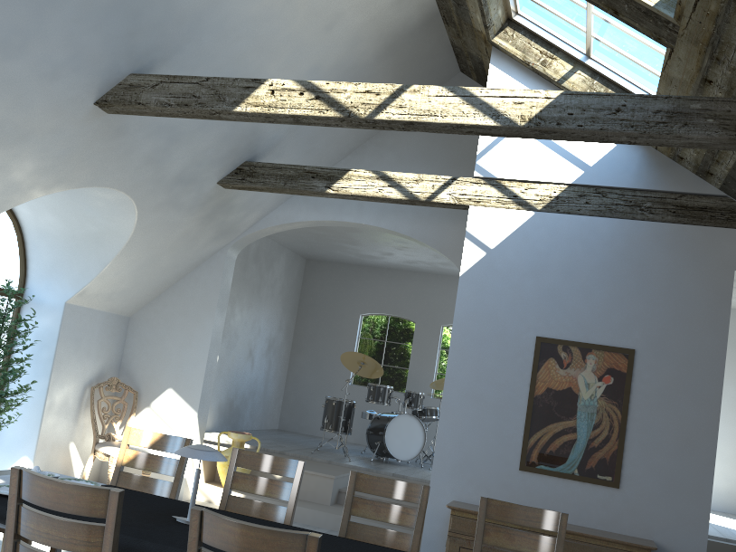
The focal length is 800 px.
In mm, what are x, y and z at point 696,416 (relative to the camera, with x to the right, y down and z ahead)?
(2417, 1036, 5996)

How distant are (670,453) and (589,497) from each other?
0.67 meters

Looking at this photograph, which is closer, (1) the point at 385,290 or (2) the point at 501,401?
(2) the point at 501,401

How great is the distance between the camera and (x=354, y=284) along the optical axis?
13.6 metres

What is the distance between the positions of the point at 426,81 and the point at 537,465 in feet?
12.8

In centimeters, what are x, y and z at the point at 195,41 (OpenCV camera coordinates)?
(-120, -163, 553)

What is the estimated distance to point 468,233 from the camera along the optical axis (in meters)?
6.66

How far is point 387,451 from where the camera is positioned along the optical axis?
10546 mm

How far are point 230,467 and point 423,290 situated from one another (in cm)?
875

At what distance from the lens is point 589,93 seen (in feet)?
15.1

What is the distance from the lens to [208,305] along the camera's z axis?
855 centimetres

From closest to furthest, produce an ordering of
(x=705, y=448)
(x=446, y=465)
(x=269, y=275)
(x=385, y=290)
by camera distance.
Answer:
(x=705, y=448)
(x=446, y=465)
(x=269, y=275)
(x=385, y=290)

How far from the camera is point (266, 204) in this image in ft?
27.2

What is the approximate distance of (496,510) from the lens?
436cm

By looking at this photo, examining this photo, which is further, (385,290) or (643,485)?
(385,290)

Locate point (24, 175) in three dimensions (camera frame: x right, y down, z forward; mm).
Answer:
(-2471, -727, 5690)

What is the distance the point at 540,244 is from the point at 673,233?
0.99 m

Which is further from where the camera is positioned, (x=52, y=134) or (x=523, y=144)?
(x=523, y=144)

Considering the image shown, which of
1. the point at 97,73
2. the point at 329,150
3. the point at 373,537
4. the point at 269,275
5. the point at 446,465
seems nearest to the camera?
the point at 373,537

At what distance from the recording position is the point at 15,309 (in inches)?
305

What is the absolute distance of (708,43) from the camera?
442 cm

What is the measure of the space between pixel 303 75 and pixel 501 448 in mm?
3421

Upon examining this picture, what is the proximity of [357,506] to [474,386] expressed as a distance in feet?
7.09
